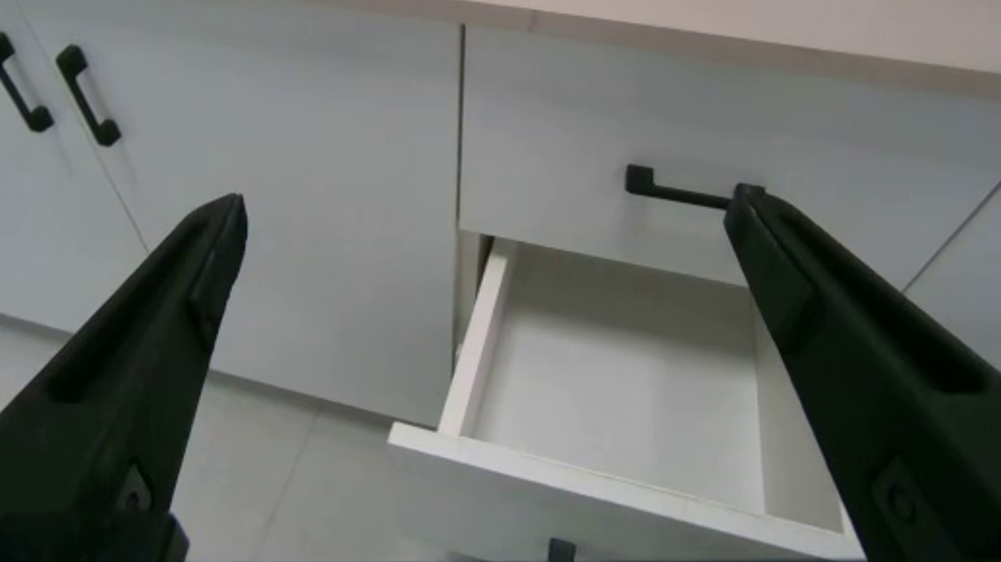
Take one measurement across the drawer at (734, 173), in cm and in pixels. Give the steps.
Real size: about 37.4 cm
Endpoints: (463, 135), (974, 208)
Size in pixels = sqrt((974 - 463)^2 + (208 - 135)^2) = 516 px
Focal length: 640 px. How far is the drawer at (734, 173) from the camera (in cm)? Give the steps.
Distance = focal length * real size / size in pixels = 640 * 37.4 / 516 = 46.4 cm
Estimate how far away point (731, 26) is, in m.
0.40
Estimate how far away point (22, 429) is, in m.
0.07
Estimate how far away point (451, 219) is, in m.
0.59
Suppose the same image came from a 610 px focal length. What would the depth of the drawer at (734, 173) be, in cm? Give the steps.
Distance = focal length * real size / size in pixels = 610 * 37.4 / 516 = 44.2 cm
